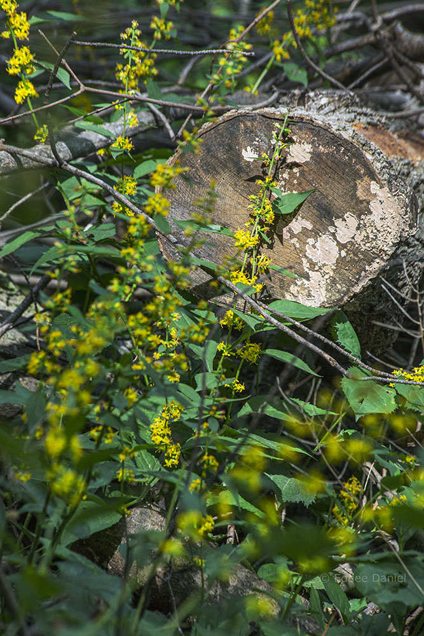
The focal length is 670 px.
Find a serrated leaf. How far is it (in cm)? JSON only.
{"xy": [368, 395], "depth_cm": 76.7}
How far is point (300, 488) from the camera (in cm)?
75.7
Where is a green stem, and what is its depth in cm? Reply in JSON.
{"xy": [263, 74], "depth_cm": 109.2}
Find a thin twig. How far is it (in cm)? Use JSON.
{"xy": [159, 49], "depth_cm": 84.9}
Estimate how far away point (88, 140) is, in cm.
97.0
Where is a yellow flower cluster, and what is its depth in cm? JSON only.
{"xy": [135, 60], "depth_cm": 86.6}
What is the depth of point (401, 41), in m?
1.316
